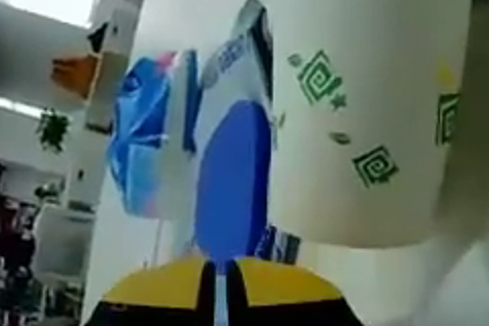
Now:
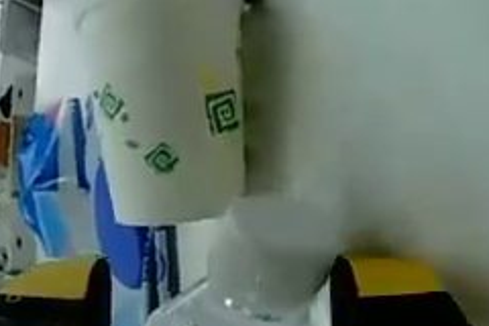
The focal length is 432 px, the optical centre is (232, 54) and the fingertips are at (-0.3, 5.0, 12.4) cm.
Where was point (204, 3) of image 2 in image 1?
out of view
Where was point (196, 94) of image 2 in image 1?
[429, 91]
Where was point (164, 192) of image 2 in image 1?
[355, 205]
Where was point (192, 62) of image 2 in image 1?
[430, 48]
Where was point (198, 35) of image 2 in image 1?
[439, 17]
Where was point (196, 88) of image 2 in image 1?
[431, 83]
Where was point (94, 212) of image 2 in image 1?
[197, 180]
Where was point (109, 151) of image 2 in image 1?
[292, 137]
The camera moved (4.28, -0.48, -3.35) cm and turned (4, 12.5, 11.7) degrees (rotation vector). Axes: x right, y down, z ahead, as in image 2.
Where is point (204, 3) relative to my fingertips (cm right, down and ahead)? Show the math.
Same point in image 1: out of view, so can't triangulate
Depth by eye ≈ 15.6 cm
Right of the camera = (x - centre x) * depth / focal length = (204 - 232) * 15.6 / 432 = -1.0 cm
Down from the camera = (y - centre y) * depth / focal length = (3 - 54) * 15.6 / 432 = -1.8 cm
Offset = (right, down, depth) - fingertips = (-1.0, -1.8, 15.6) - (-0.3, 5.0, 12.4) = (-0.7, -6.8, 3.2) cm
Between the fingers? no
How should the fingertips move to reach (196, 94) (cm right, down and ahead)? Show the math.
Same point in image 1: (429, 91)
Lens distortion: large, but it has little effect on this depth
With the camera's turn undone = (429, 91) rotated by (-4, -12.5, -11.7) degrees = (331, 89)
Disparity in x = 331 - 196 = 135 px
Pixels from centre = 331 - 232 = 99 px
Depth = (focal length * move right - pixels from centre * move ahead) / disparity = (432 * 4.28 - 99 * (-3.35)) / 135 = (1848.96 - (-331.65)) / 135 = 2180.61 / 135 = 16.2 cm
Right of the camera = (x - centre x) * depth / focal length = (196 - 232) * 16.2 / 432 = -1.3 cm
Down from the camera = (y - centre y) * depth / focal length = (94 - 54) * 16.2 / 432 = 1.5 cm
Offset = (right, down, depth) - fingertips = (-1.3, 1.5, 16.2) - (-0.3, 5.0, 12.4) = (-1.0, -3.5, 3.8) cm
Between the fingers? no
